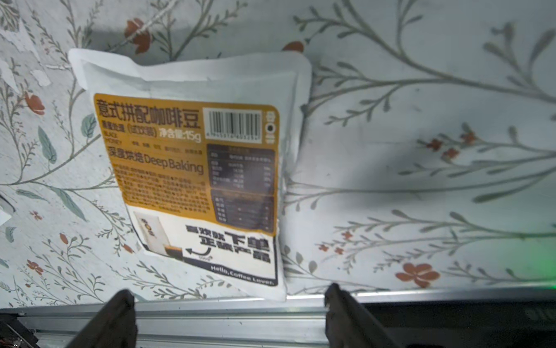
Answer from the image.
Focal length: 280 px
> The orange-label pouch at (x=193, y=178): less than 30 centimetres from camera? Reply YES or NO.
YES.
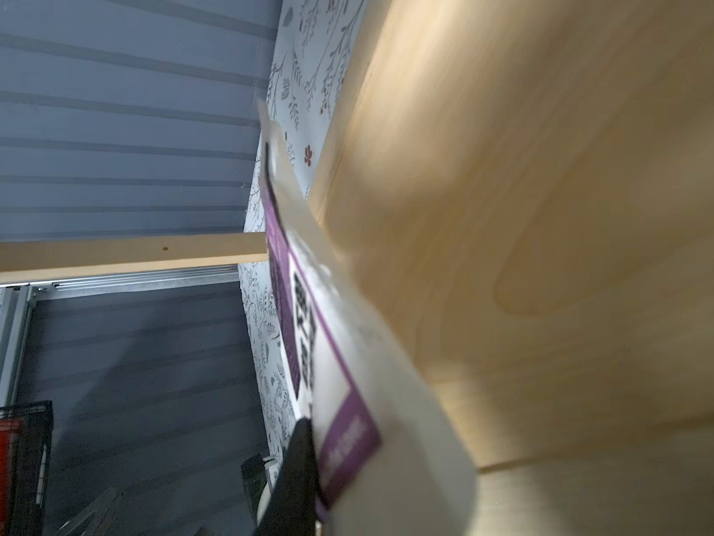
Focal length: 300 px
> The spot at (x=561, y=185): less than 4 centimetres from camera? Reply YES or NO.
NO.
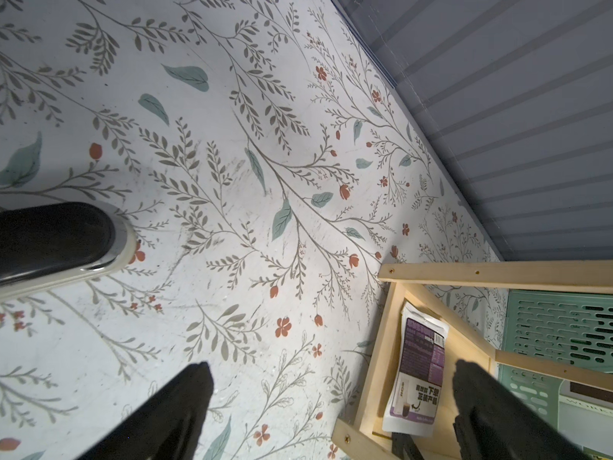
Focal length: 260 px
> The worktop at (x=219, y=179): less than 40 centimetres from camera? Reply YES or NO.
YES.
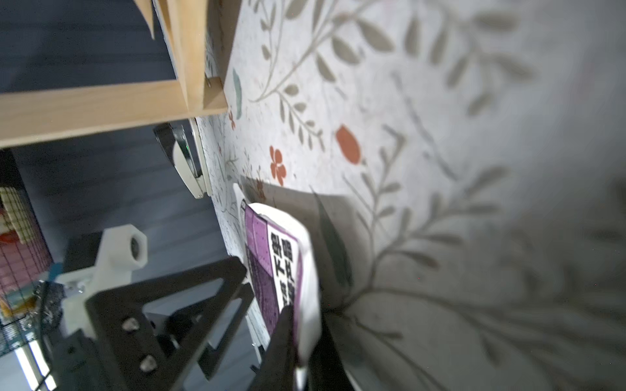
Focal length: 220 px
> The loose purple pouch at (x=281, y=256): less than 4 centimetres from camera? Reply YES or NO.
NO.
